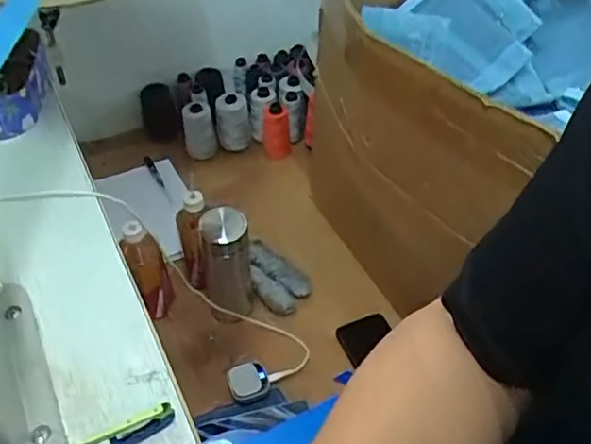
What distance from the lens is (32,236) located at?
1.878ft

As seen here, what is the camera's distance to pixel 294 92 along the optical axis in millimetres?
1160

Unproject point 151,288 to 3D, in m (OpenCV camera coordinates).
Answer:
(-0.225, 0.104, 0.943)

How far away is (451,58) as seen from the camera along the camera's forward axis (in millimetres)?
815

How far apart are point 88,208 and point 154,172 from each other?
599 mm

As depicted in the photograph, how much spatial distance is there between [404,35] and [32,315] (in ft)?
1.977

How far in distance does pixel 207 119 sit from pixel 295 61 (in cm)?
20.8

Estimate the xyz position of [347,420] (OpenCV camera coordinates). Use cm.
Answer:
(2.6, 9.9, 30.2)

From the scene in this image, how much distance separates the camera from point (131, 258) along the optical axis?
0.906 m

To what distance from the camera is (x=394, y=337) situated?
37.3 cm

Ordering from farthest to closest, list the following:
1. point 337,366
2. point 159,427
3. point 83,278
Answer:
point 337,366, point 83,278, point 159,427

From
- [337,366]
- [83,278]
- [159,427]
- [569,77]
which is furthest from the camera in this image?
[337,366]

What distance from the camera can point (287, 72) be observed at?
3.961ft

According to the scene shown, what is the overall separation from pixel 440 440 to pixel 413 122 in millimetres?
468

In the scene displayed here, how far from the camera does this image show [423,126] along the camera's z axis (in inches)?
28.37

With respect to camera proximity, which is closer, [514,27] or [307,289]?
[514,27]

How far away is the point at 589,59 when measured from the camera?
845 millimetres

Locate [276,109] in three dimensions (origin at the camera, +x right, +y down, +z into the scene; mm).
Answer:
(-36, -211, 1132)

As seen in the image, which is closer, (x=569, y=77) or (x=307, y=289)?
(x=569, y=77)

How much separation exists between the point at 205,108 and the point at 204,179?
13.7cm

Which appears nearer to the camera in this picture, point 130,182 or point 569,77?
point 569,77

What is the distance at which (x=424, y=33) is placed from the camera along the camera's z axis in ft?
2.595

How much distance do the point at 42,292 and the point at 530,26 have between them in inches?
28.54
